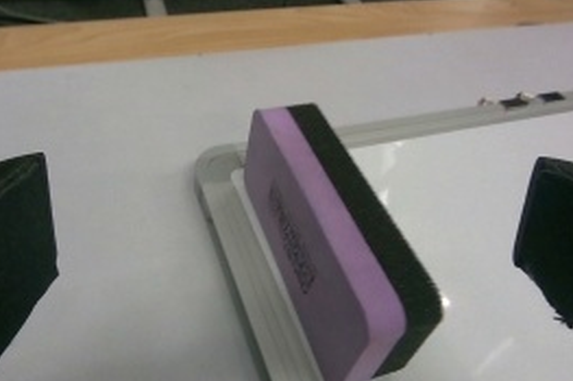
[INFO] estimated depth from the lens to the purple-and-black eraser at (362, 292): 5.6 in
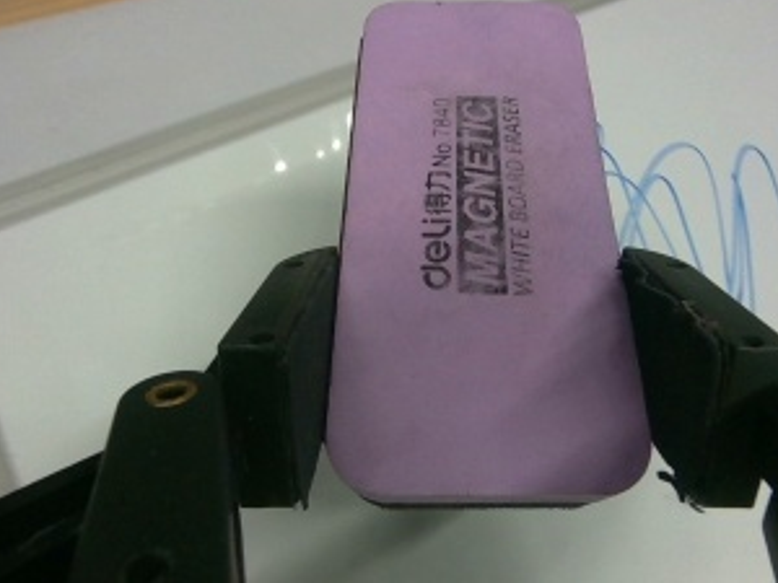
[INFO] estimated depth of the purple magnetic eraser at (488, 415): 3.1 in
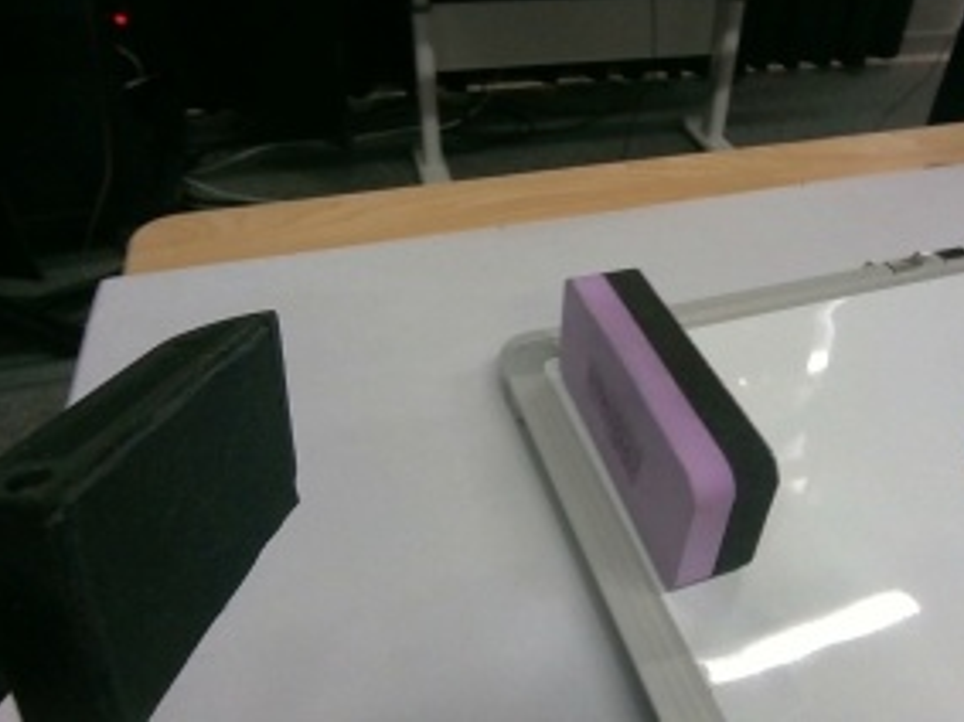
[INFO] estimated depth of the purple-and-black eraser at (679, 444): 8.1 in
